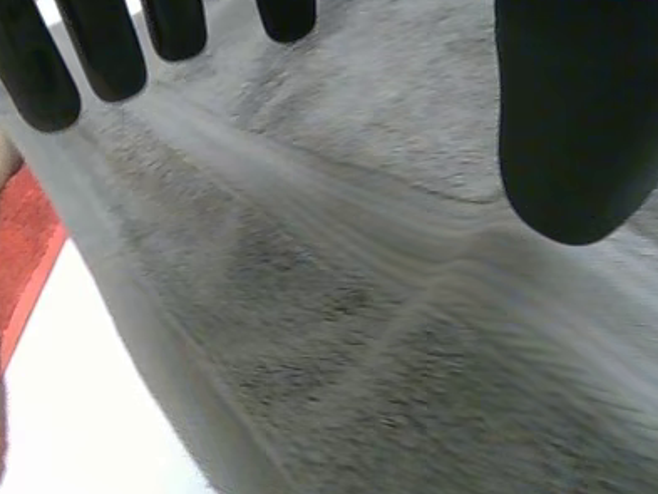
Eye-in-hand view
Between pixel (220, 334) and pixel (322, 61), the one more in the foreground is pixel (220, 334).
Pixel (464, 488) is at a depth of 0.154m.
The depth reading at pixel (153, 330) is 0.211m.
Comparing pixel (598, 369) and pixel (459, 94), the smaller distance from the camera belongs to pixel (598, 369).
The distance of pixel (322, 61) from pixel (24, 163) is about 0.149m.
